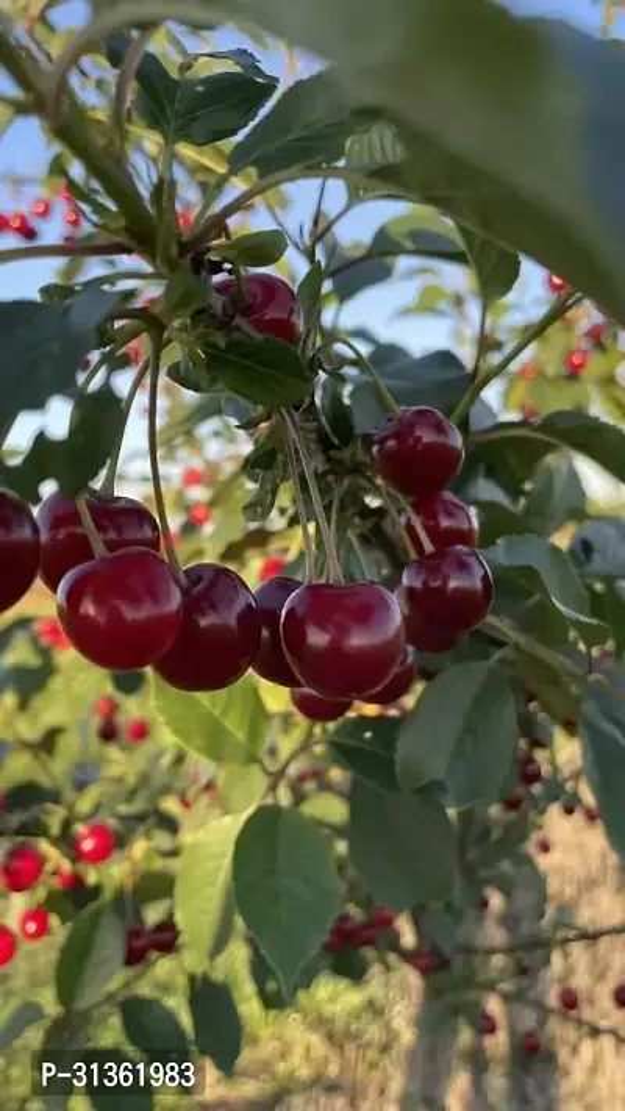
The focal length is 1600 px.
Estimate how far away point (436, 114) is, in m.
0.149
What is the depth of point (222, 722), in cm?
39.8
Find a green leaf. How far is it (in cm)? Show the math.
Pixel: (286, 888)
Edges: (277, 807), (289, 993)
Apparent size = √((289 − 277)² + (993 − 807)²) = 186 px
Physical size ≈ 4.1 cm
Depth = focal length × physical size ÷ apparent size = 1600 × 4.1 ÷ 186 = 35.3 cm
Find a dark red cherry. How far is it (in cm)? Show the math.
Pixel: (121, 610)
Edges: (58, 616), (182, 602)
Apparent size = √((182 − 58)² + (616 − 602)²) = 125 px
Physical size ≈ 2.1 cm
Depth = focal length × physical size ÷ apparent size = 1600 × 2.1 ÷ 125 = 26.9 cm
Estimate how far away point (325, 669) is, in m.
0.276
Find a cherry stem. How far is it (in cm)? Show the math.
Pixel: (153, 453)
Edges: (150, 335), (182, 582)
Apparent size = √((182 − 150)² + (582 − 335)²) = 249 px
Physical size ≈ 4.2 cm
Depth = focal length × physical size ÷ apparent size = 1600 × 4.2 ÷ 249 = 27.0 cm
